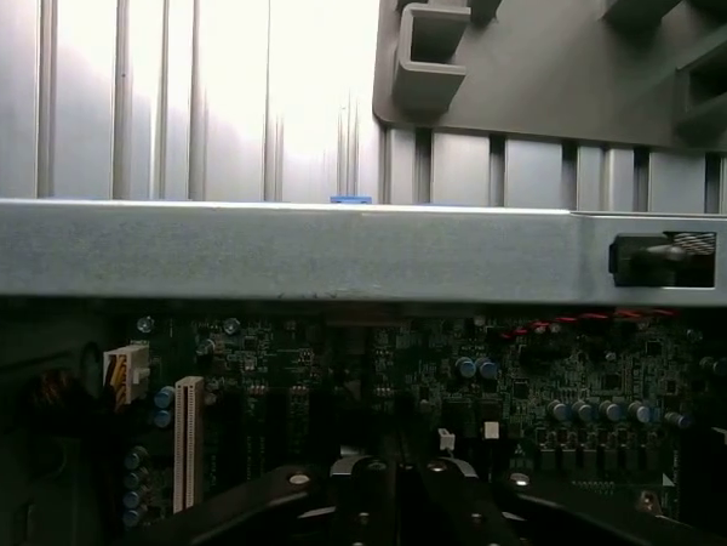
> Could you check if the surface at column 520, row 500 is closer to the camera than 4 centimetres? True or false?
False
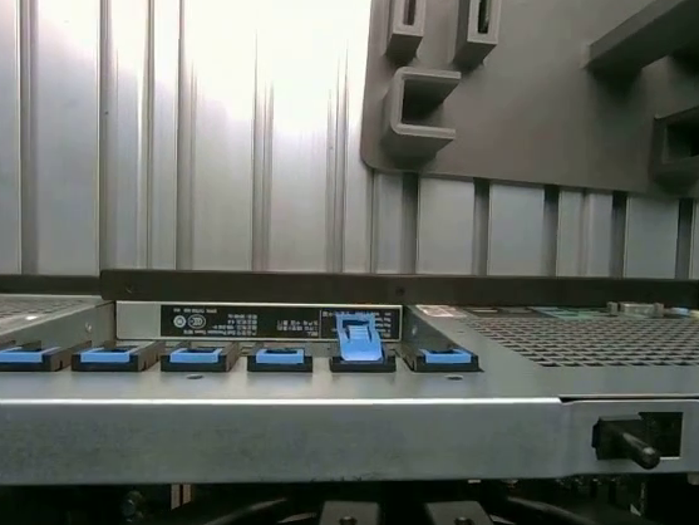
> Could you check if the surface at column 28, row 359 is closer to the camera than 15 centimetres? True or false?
True
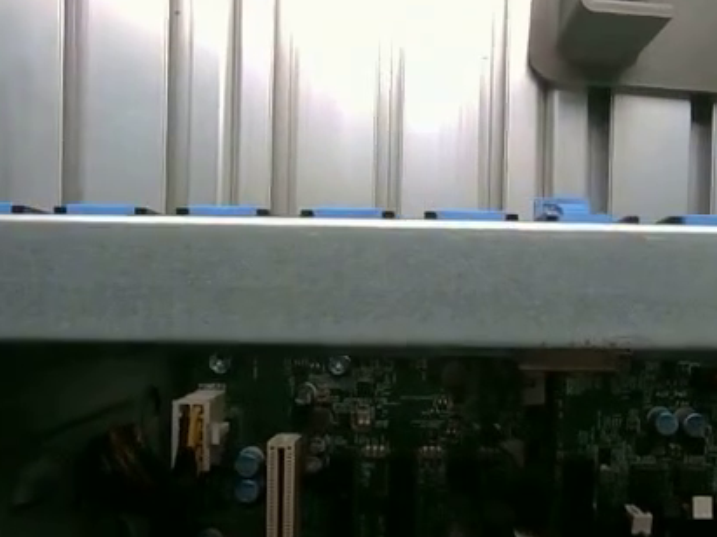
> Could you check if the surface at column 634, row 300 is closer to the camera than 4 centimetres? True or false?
False
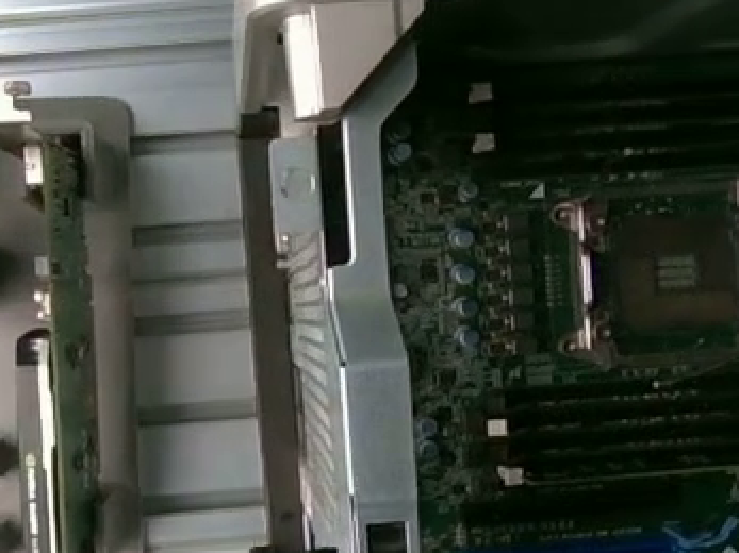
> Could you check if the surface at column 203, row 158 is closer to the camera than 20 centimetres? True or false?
False
